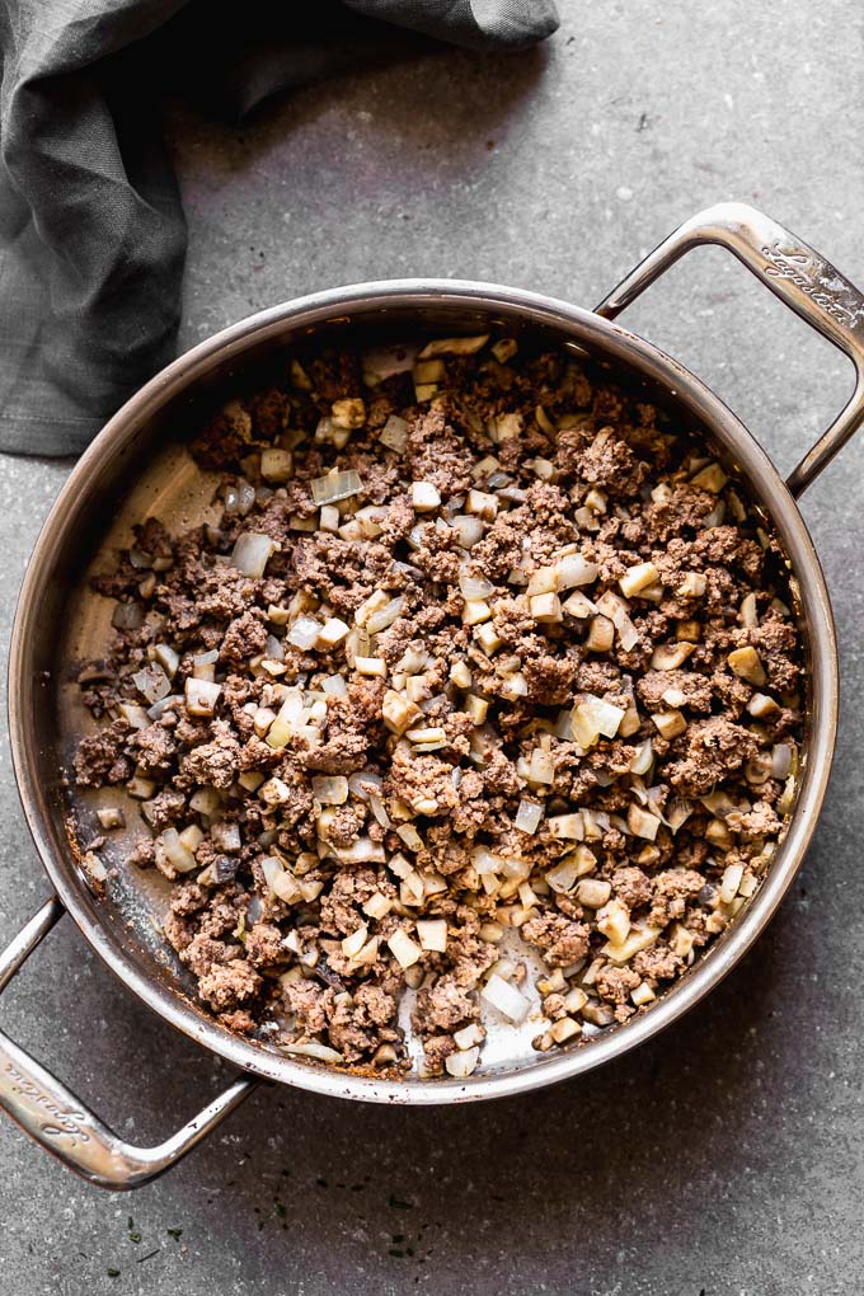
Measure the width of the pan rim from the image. 29.5 cm or so.
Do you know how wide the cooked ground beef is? Best guess: 27.8 cm.
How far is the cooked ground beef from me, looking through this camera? That's 62.5 cm.
